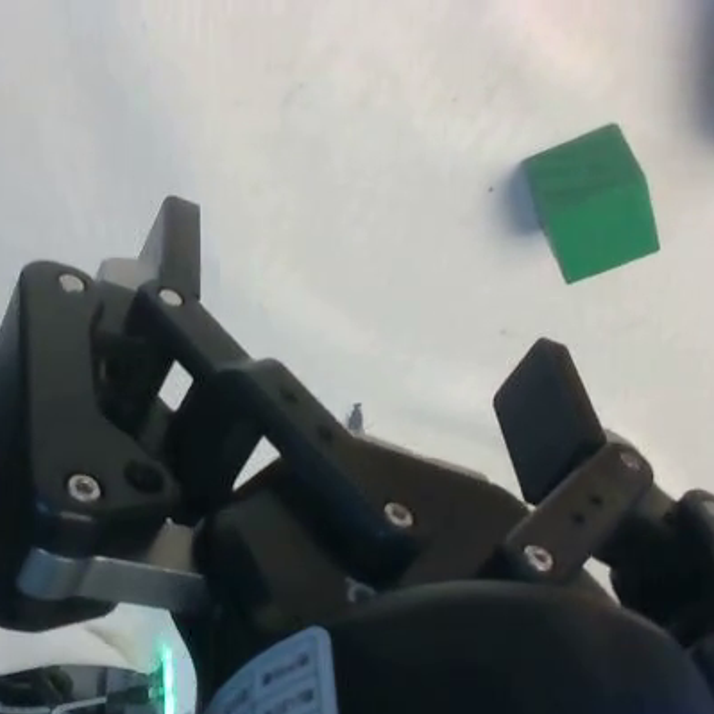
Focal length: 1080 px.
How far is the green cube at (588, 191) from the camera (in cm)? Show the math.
Real span ≈ 6.8 cm
Edge pixels: (569, 142), (618, 265)
Span in pixels = √((618 − 569)² + (265 − 142)²) = 132 px
Depth = focal length × real span / span in pixels = 1080 × 6.8 / 132 = 55.6 cm
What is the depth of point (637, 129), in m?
0.563
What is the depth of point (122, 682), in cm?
87.8
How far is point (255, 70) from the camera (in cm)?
52.6
